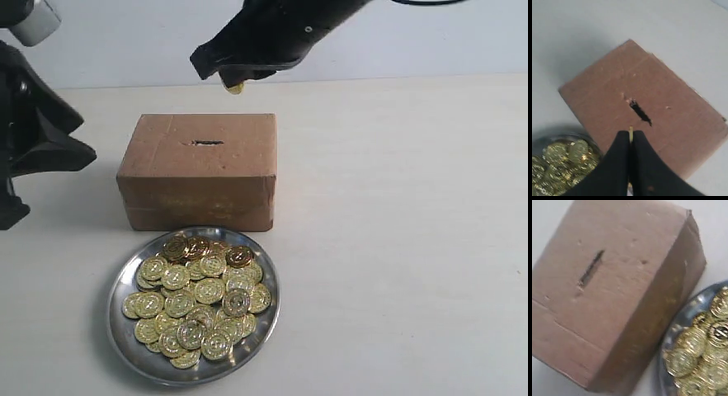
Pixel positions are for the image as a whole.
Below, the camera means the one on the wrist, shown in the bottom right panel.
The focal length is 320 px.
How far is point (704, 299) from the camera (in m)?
0.38
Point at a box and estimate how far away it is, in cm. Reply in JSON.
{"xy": [603, 288], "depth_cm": 30.9}
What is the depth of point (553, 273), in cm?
33.1
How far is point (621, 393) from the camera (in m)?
0.36
